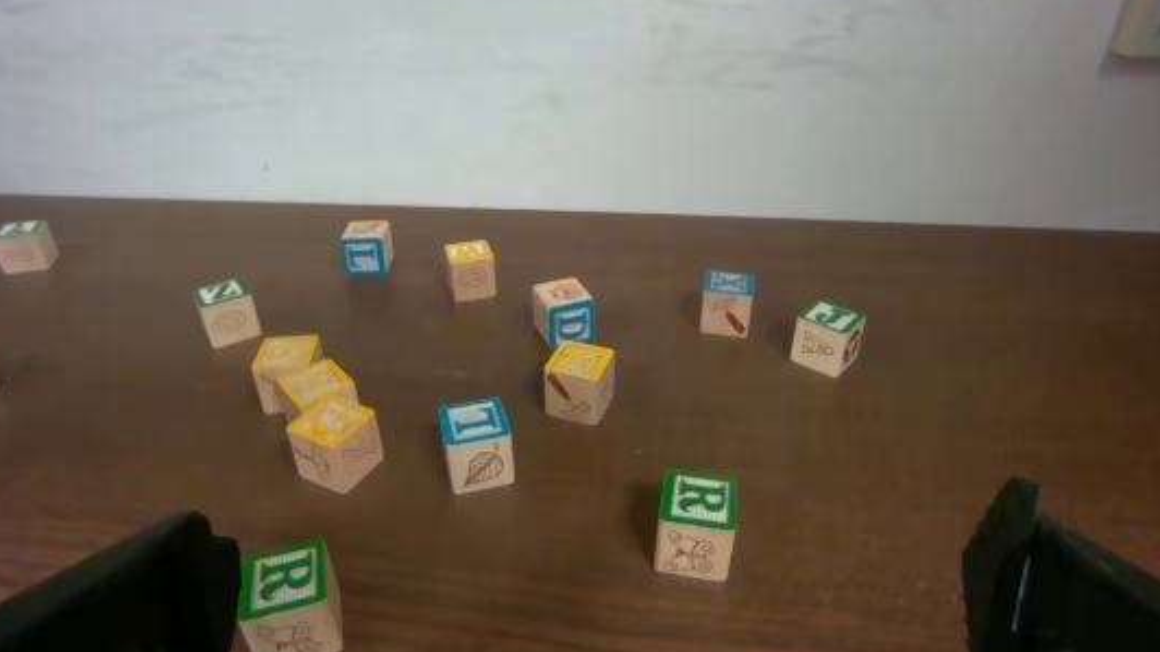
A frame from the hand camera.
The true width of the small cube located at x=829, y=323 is 3.8 cm.
